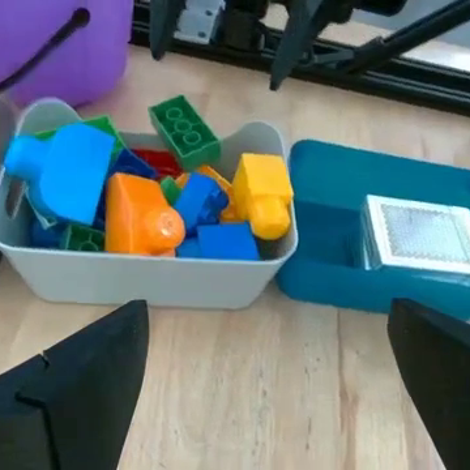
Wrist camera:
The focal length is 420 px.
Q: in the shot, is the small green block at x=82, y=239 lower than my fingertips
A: No.
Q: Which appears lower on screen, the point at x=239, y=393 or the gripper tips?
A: The point at x=239, y=393.
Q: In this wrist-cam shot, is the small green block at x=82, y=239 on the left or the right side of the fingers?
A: Left.
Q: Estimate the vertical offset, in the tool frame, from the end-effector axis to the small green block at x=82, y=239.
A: Down: 1.6 inches.
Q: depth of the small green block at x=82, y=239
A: 11.1 inches.
